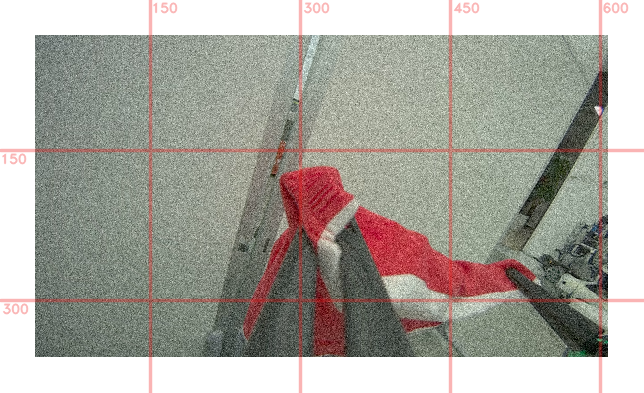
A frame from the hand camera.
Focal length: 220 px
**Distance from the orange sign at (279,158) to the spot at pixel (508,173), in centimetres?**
approximately 78.7 cm

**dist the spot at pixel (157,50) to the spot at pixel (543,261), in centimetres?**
approximately 428.9 cm

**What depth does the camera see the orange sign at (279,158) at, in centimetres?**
approximately 40.6 cm

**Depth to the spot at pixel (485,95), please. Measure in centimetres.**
approximately 54.3 cm

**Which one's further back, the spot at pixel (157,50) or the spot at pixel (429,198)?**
the spot at pixel (429,198)

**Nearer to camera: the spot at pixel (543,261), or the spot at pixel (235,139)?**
the spot at pixel (235,139)

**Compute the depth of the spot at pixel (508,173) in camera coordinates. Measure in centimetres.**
approximately 72.9 cm

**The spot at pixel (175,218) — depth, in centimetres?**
approximately 37.2 cm

